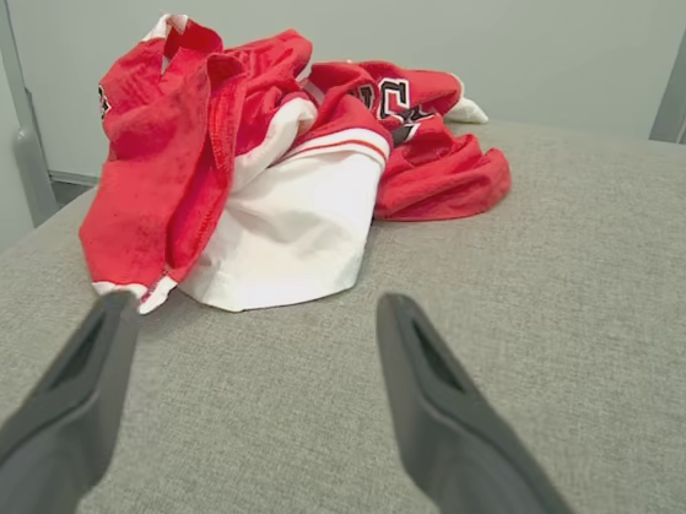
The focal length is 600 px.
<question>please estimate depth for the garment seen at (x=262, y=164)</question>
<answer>12.3in from the camera.</answer>
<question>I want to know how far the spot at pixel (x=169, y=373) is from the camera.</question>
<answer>Approximately 9.9in.</answer>
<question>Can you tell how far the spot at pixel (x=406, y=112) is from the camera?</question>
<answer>Somewhere near 16.3in.</answer>
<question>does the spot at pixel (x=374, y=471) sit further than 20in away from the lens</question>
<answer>no</answer>
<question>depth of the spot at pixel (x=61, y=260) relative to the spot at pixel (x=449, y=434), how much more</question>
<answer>9.3in behind.</answer>
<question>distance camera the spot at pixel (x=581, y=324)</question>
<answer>11.4in from the camera.</answer>
